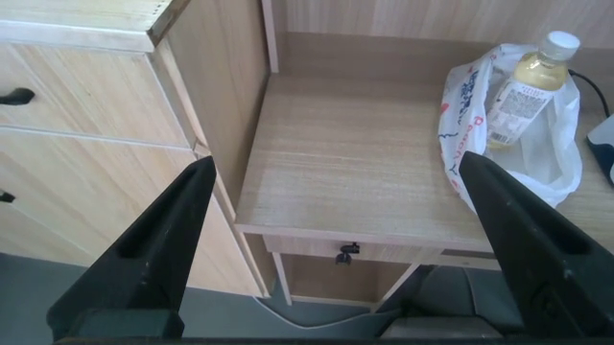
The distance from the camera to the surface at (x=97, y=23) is 10.0in.
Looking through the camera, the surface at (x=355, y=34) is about 26.6in away.
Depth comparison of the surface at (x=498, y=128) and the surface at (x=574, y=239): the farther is the surface at (x=498, y=128).
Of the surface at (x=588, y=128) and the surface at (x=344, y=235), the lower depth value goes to the surface at (x=344, y=235).
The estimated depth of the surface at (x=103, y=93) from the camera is 12.2in.
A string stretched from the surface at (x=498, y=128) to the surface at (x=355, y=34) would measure 14.0in.
